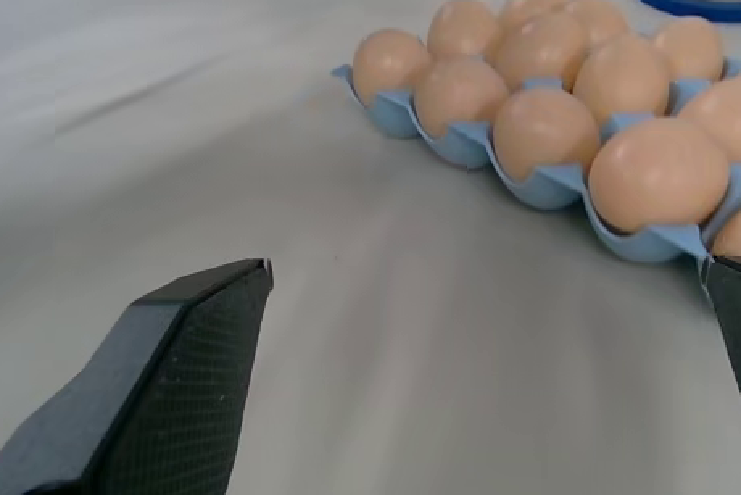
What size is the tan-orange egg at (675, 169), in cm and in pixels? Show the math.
Physical size: about 4.9 cm
Edges: (588, 184), (726, 162)
Size in pixels = sqrt((726 - 588)^2 + (184 - 162)^2) = 140 px
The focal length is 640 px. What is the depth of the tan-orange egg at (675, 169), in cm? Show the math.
Distance from the camera = focal length * physical size / size in pixels = 640 * 4.9 / 140 = 22.4 cm
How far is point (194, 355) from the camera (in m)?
0.073
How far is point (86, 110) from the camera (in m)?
0.350
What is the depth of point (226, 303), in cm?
8.4
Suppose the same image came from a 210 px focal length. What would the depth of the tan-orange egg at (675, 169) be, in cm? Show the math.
Distance from the camera = focal length * physical size / size in pixels = 210 * 4.9 / 140 = 7.3 cm
